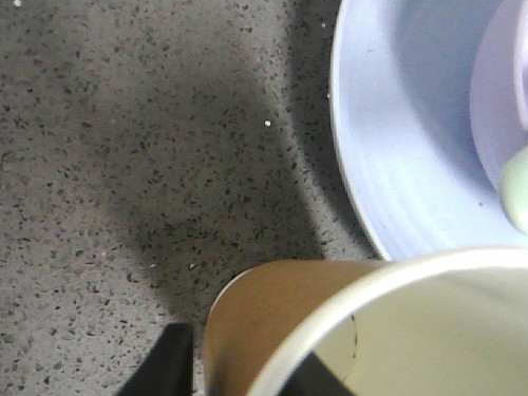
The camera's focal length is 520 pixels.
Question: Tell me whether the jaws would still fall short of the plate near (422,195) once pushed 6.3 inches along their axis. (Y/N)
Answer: N

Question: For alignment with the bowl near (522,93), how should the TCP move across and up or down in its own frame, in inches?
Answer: The in-plane displacement from the gripper axis to the bowl near (522,93) amounts to 3.8 inches right and 1.9 inches up.

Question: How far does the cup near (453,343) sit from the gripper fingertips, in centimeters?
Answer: Straight-line range from the fingertips to the cup near (453,343): 6.0 centimeters.

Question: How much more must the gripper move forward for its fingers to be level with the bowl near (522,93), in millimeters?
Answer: Moving straight along its axis, the tool tip reaches the level of the bowl near (522,93) after 72 millimeters.

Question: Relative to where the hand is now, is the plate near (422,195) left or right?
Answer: To line up with the plate near (422,195), the gripper must shift right.

